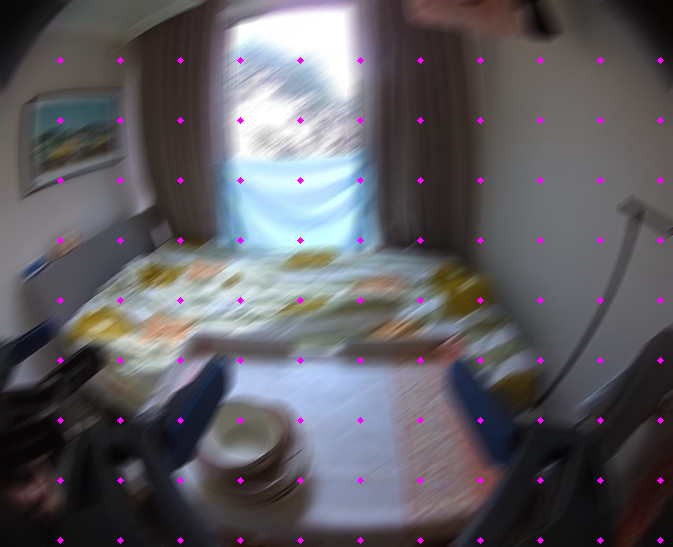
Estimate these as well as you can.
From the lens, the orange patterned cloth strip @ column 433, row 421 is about 41 cm away.
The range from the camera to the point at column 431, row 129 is 125 cm.
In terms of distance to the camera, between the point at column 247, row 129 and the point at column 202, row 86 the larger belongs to the point at column 247, row 129.
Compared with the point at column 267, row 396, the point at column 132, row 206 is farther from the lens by 81 cm.
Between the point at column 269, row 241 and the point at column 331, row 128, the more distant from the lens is the point at column 269, row 241.
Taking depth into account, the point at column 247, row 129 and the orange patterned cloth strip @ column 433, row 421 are 186 cm apart.
